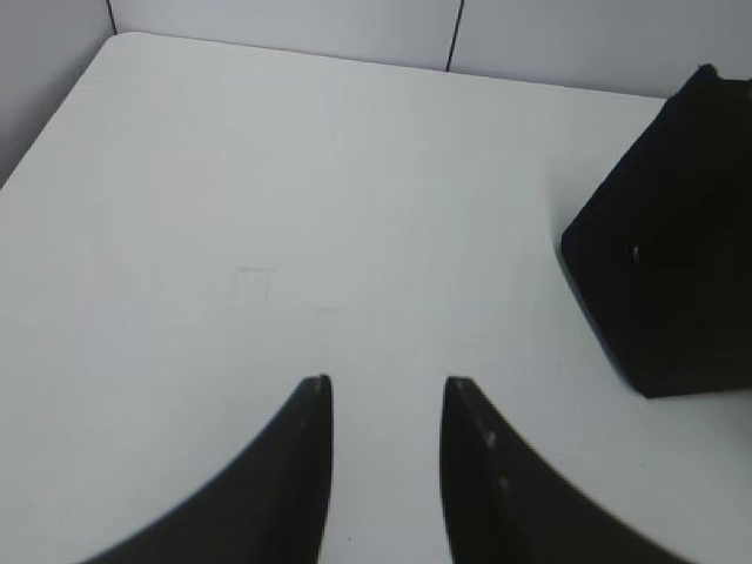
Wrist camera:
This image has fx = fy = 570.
How far left or right of the fingertips is the point near (x=676, y=252), in inches? Leave out the unit. Positive means right.
6.9
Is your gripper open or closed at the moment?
It is open, with a gap between the fingers.
Report the distance the point near (x=676, y=252) lies ahead of the fingertips along the gripper's heading. Measure in inches. Leave out the unit.
9.2
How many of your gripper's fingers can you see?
Two gripper fingers are visible.
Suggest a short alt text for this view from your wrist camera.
Gripper over a pale, mostly bare surface
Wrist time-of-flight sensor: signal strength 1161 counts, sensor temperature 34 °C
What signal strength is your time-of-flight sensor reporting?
The sensor is reporting a signal strength of 1161 counts.
